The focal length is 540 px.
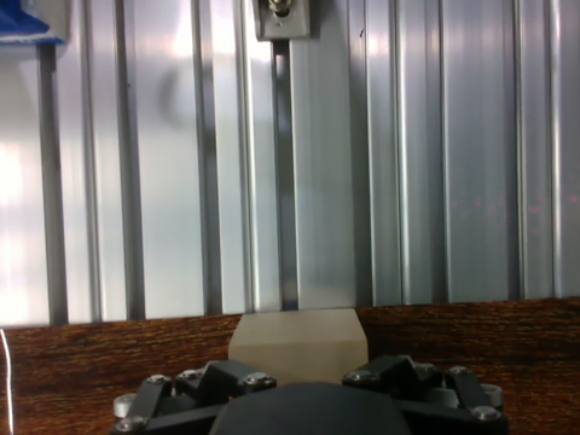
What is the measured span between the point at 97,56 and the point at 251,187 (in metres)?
0.10

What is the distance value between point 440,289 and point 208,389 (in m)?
0.17

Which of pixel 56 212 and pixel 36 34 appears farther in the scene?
pixel 56 212

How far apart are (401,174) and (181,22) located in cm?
13.9

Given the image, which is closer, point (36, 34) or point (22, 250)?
point (36, 34)

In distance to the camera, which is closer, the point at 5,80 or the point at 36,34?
the point at 36,34

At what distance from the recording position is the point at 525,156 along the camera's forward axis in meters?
0.28

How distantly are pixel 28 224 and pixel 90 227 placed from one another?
1.24 inches

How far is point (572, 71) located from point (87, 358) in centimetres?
29.3

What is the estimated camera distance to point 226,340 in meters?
0.29

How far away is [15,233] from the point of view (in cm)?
29.3

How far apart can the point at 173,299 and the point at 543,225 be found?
0.652 feet

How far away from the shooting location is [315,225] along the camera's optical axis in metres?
0.29

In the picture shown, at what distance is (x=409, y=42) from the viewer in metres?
0.28

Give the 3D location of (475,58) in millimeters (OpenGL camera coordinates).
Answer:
(97, 83, -280)

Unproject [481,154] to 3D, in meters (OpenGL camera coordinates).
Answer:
(0.101, 0.033, -0.282)

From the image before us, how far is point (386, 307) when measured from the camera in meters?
0.29

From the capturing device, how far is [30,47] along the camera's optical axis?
288mm

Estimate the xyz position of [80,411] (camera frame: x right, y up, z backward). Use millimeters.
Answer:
(-109, -101, -294)

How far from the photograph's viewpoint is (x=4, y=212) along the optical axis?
29.3 centimetres

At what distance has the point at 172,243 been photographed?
11.45 inches
